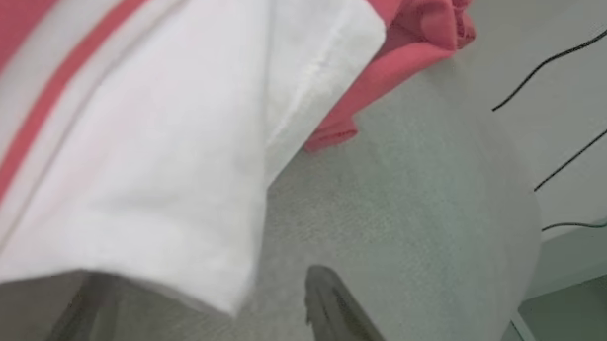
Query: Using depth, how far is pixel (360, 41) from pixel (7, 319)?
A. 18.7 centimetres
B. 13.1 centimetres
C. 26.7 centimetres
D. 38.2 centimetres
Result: B.
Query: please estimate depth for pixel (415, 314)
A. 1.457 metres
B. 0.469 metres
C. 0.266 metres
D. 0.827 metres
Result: C.
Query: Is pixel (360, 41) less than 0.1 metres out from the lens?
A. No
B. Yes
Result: A.
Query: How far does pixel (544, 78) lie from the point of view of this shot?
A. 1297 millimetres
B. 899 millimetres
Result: B.
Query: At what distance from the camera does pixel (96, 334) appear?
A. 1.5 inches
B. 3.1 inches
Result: B.
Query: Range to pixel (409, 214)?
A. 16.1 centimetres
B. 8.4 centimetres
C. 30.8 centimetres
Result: C.
